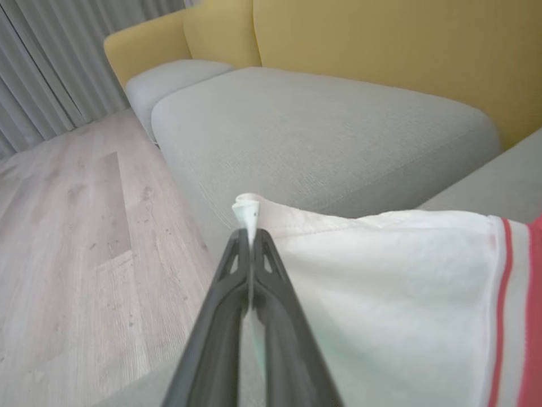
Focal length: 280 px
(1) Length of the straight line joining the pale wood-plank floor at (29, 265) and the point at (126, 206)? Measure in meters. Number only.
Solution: 0.443
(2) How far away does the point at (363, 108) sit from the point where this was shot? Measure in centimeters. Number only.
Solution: 59.2
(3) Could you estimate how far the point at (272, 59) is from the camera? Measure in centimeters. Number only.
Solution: 124.6
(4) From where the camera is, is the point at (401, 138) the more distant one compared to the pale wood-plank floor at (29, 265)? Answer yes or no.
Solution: No.
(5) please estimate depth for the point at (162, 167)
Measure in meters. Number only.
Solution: 1.468
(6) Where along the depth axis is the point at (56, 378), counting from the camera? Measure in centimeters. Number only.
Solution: 60.6
